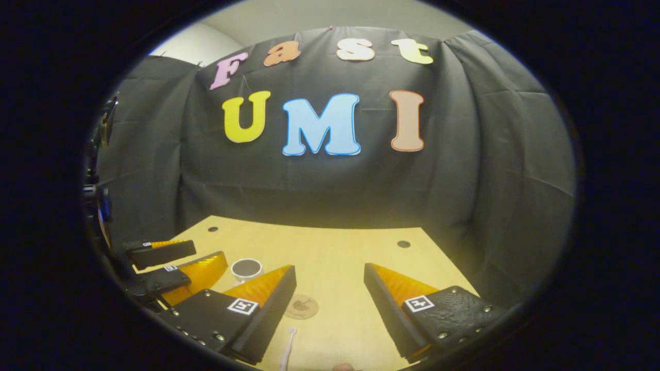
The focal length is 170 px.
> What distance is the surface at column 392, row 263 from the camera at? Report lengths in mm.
approx. 494 millimeters
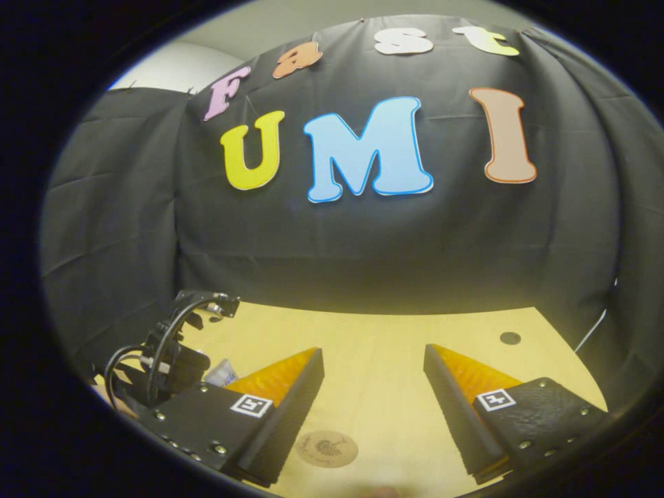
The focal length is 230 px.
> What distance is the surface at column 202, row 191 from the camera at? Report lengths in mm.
approx. 849 millimeters
